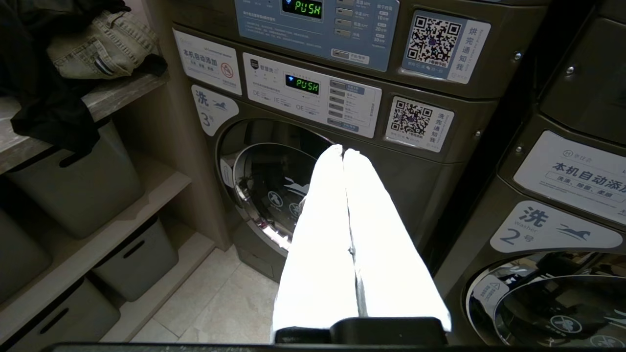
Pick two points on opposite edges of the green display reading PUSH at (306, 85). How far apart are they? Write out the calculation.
Physical span ≈ 6.8 cm
Opposite edges: (285, 79), (318, 89)
Span in pixels = √((318 - 285)² + (89 - 79)²) = 34 px
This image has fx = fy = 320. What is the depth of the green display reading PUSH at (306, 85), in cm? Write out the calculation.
Distance from the camera = focal length · physical span / span in pixels = 320 · 6.8 / 34 = 64.0 cm
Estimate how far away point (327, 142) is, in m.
0.670
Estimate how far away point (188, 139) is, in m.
0.972
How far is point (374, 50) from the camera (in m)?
0.495
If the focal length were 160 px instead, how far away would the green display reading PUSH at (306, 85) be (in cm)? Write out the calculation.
Distance from the camera = focal length · physical span / span in pixels = 160 · 6.8 / 34 = 32.0 cm
